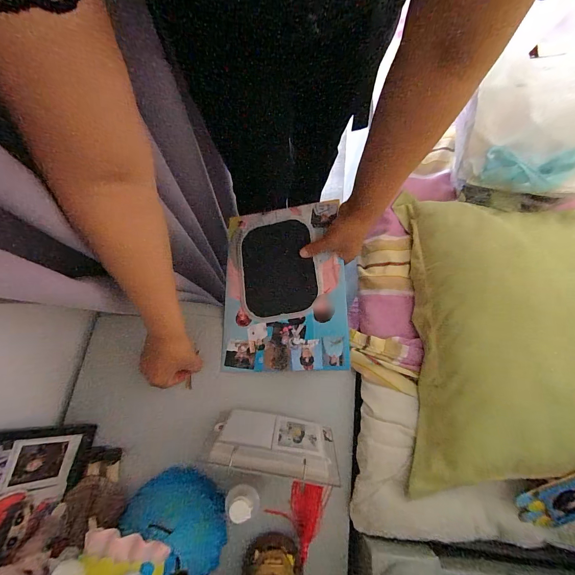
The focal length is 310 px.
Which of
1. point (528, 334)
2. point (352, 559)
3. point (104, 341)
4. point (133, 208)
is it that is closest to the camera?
point (133, 208)

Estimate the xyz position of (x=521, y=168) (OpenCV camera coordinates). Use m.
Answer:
(0.324, -0.164, 0.422)

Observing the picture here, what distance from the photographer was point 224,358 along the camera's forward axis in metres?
0.49

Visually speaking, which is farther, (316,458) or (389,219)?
(389,219)

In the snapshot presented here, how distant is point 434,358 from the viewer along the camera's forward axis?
1.314 feet

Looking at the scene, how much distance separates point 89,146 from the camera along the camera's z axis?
0.26 meters

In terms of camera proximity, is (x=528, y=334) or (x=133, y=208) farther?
(x=528, y=334)

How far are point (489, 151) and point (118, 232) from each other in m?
0.50

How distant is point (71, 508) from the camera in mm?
400

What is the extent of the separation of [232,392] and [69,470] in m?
0.24

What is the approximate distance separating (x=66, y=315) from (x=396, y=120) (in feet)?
1.68

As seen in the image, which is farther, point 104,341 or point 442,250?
point 104,341

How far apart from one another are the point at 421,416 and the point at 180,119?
58.7cm

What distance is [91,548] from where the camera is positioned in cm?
28.2

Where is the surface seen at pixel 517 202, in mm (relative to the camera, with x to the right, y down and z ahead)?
(375, -137, 498)

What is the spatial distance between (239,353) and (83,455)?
25.7 centimetres

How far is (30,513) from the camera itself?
0.39 meters

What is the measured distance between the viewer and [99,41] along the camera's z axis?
227 millimetres

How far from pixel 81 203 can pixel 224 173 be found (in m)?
0.38

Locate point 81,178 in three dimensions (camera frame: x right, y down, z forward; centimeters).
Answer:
(-18.4, -9.7, 27.7)

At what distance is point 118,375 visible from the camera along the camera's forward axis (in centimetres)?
49.3

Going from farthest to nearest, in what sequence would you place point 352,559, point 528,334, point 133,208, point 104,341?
point 104,341 → point 352,559 → point 528,334 → point 133,208

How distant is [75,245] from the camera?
12.04 inches
